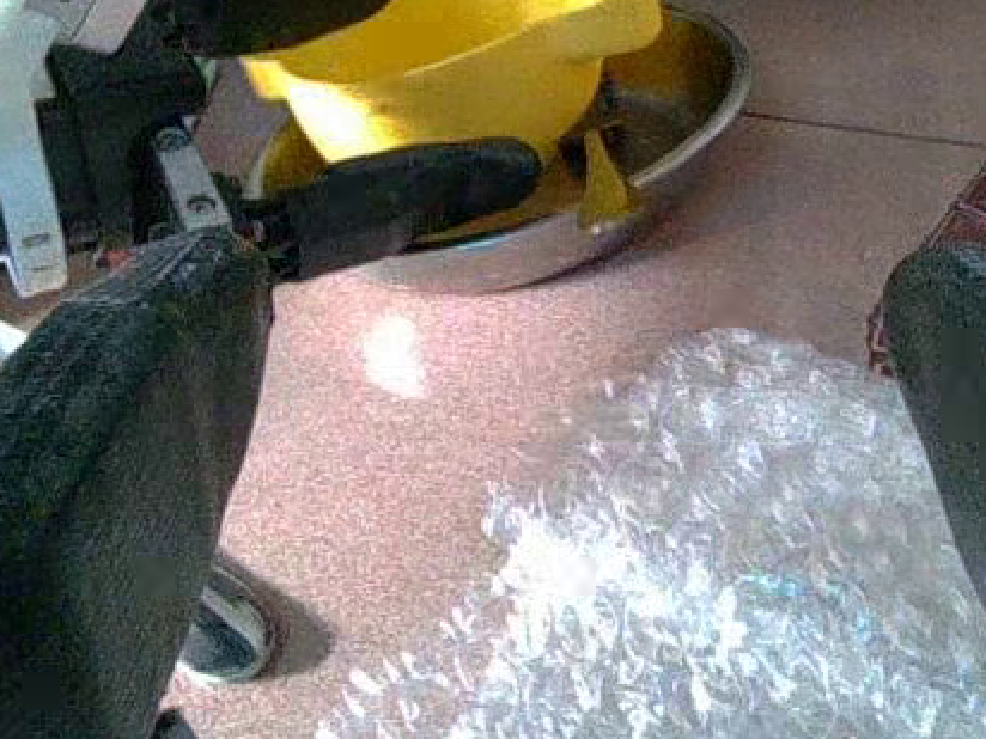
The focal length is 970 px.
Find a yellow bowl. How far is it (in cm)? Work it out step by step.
Position in the image: (489, 46)
Edges: (252, 57), (606, 57)
Span in pixels = 606 − 252 = 354 px
Physical span ≈ 10.4 cm
Depth = focal length × physical span ÷ span in pixels = 970 × 10.4 ÷ 354 = 28.5 cm
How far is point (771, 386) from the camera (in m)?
0.161
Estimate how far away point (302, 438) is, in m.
0.243
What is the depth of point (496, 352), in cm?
25.1
